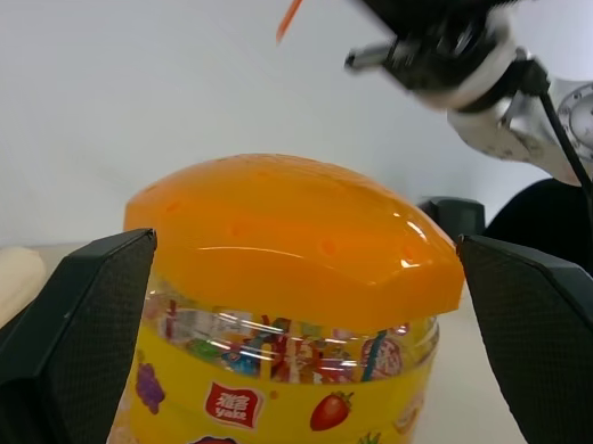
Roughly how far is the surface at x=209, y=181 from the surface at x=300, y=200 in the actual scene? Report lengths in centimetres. about 3.5 cm
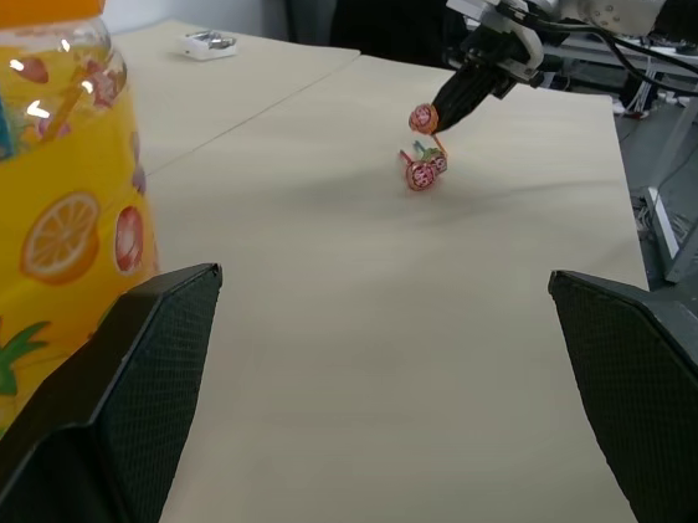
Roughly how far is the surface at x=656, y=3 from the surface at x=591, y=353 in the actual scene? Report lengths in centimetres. about 37.9 cm
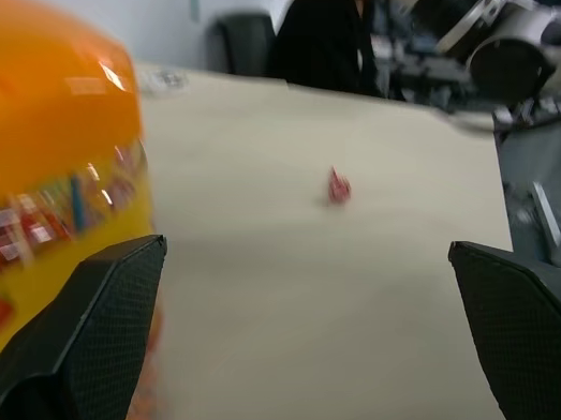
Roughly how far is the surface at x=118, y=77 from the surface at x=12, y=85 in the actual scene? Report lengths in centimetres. about 3.9 cm
